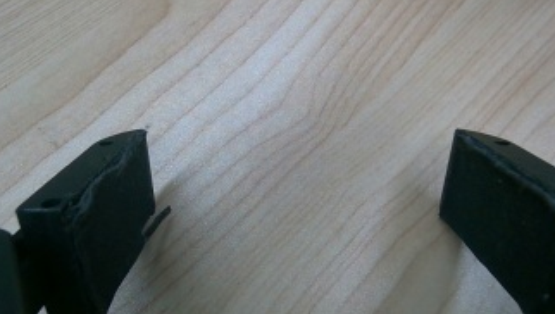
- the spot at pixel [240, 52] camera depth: 5 inches.
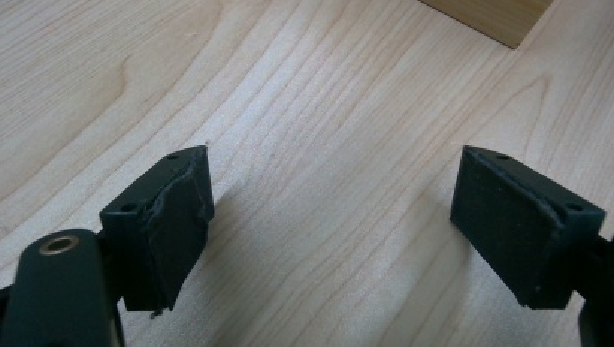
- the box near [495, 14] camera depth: 5 inches.
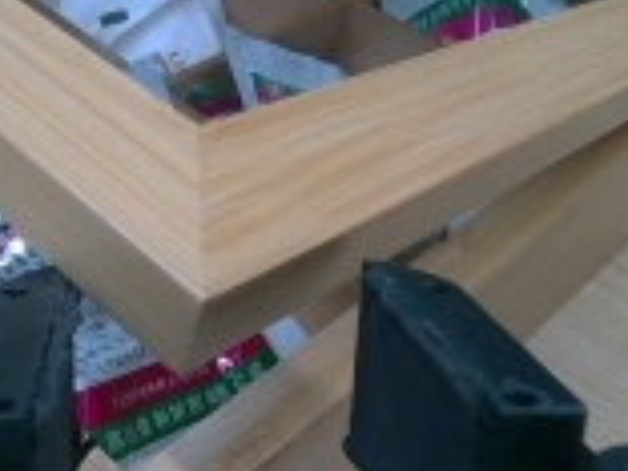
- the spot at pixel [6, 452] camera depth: 3 inches.
